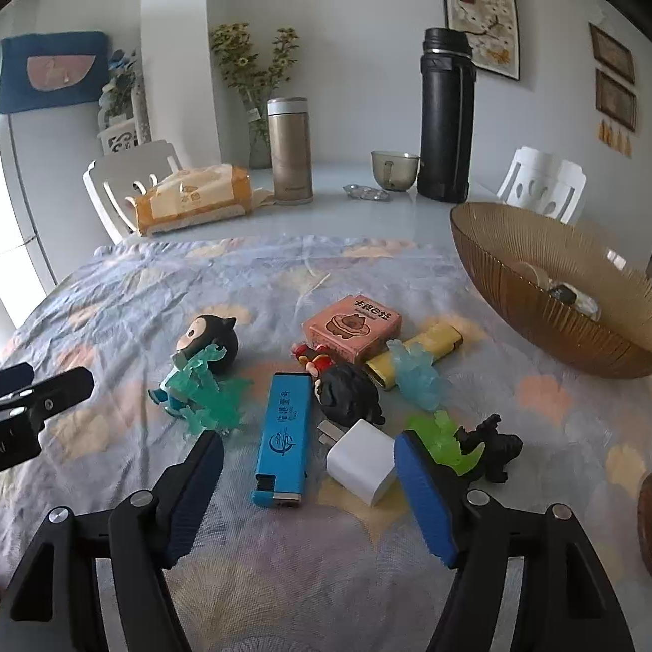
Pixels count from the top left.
- Compared with the blue lighter seen at (284, 440), is the tall black flask seen at (452, 146) closer to the camera or farther from it?
= farther
- Quick one: in the image, is the tall black flask seen at (452, 146) right of the blue lighter seen at (284, 440) or left of it?
= right
- Based on the image, is the blue lighter seen at (284, 440) less than 0.04 meters across? Reply YES or NO.
= YES.
- If the robot picked up the tall black flask seen at (452, 146) and carried it over to the blue lighter seen at (284, 440), would it move up or down in the image?
= down
